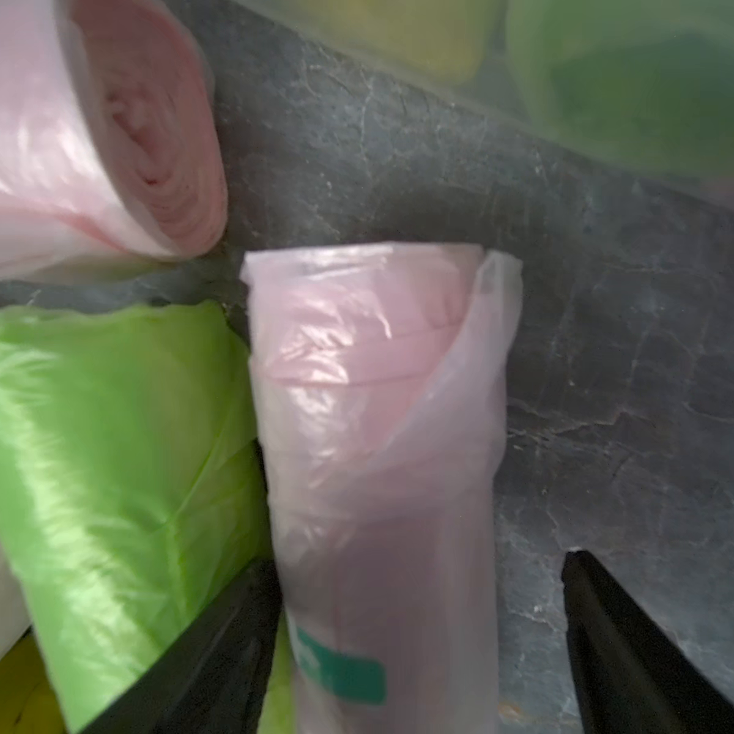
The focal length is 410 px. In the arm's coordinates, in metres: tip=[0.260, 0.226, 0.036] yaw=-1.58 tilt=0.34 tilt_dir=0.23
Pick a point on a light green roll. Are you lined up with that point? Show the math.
Light green roll: at (109, 411)
Spot straight below the gripper: (419, 590)
Offset right in the picture ≈ -0.056 m
Offset up in the picture ≈ 0.042 m
Picture right, in the arm's axes = (cos(yaw), sin(yaw)) = (cos(-1.58), sin(-1.58)) = (-0.009, -1.000)
Picture up, in the arm's axes = (-sin(yaw), cos(yaw)) = (1.000, -0.009)
Move = offset right × picture right + offset up × picture up = -0.056 × (-0.009, -1.000) + 0.042 × (1.000, -0.009) = (0.043, 0.056) m
New position = tip + move = (0.260, 0.226) + (0.043, 0.056) = (0.303, 0.282) m
Distance to move = √(0.043² + 0.056²) = 0.071 m
Lined up (within 0.02 m)? 0.071 ≥ 0.02, so no
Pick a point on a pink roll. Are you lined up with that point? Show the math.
Pink roll: at (28, 141)
Spot straight below the gripper: (419, 590)
Offset right in the picture ≈ -0.066 m
Offset up in the picture ≈ 0.086 m
Picture right, in the arm's axes = (cos(yaw), sin(yaw)) = (cos(-1.58), sin(-1.58)) = (-0.009, -1.000)
Picture up, in the arm's axes = (-sin(yaw), cos(yaw)) = (1.000, -0.009)
Move = offset right × picture right + offset up × picture up = -0.066 × (-0.009, -1.000) + 0.086 × (1.000, -0.009) = (0.087, 0.065) m
New position = tip + move = (0.260, 0.226) + (0.087, 0.065) = (0.347, 0.291) m
Distance to move = √(0.087² + 0.065²) = 0.109 m
Lined up (within 0.02 m)? 0.109 ≥ 0.02, so no
